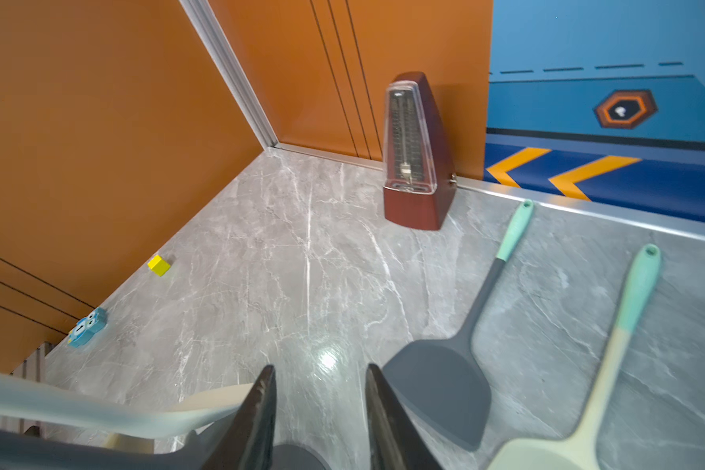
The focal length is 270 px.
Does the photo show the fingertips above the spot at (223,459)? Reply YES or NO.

YES.

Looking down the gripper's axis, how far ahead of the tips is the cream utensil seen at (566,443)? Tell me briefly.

6.5 centimeters or so.

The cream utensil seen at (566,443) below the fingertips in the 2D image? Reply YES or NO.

YES.

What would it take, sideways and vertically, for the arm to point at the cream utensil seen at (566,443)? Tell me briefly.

20.7 centimeters right and 16.7 centimeters down, roughly.

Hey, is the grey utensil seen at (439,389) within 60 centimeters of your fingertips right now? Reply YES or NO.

YES

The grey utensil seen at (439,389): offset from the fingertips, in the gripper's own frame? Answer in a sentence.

Move the gripper 11.6 centimeters right, 16.5 centimeters down and 10.7 centimeters forward.

